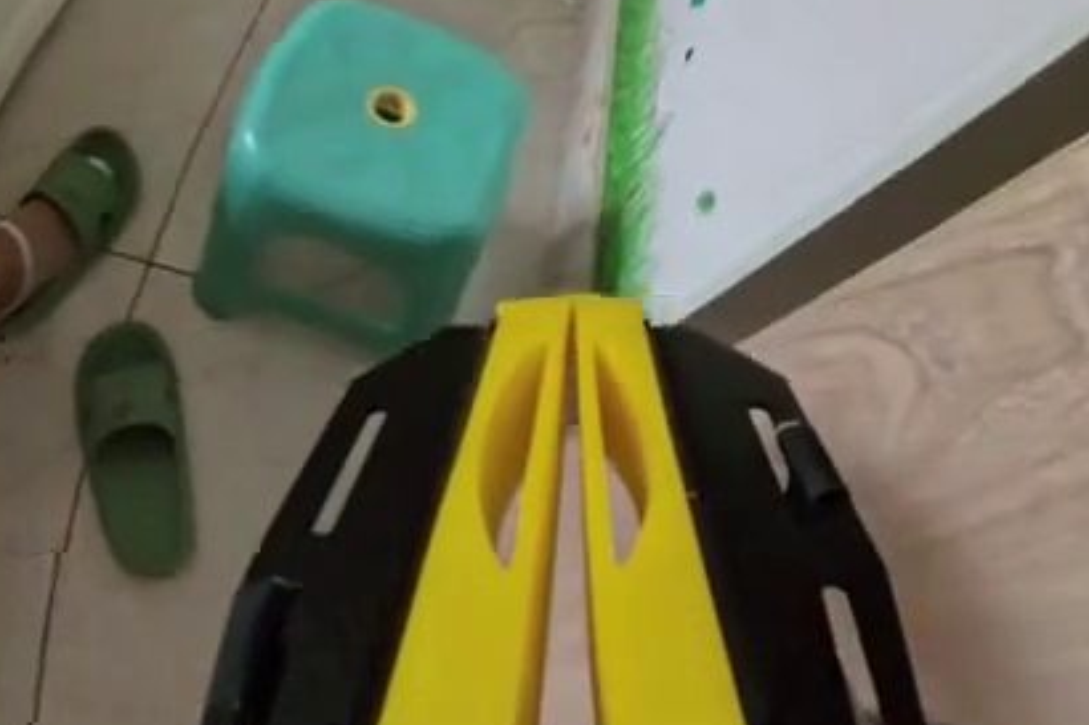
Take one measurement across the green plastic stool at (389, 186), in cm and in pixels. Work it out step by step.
Actual span: about 29.8 cm
Edge pixels: (229, 142), (501, 217)
Apparent span = sqrt((501 - 229)^2 + (217 - 142)^2) = 282 px
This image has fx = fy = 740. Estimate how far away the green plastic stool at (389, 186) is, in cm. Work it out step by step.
Depth = focal length * actual span / apparent span = 740 * 29.8 / 282 = 78.2 cm
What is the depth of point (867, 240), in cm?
55.7
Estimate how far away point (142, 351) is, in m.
0.890
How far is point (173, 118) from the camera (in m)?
1.024
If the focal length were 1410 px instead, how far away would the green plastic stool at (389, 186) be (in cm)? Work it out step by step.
Depth = focal length * actual span / apparent span = 1410 * 29.8 / 282 = 149.0 cm
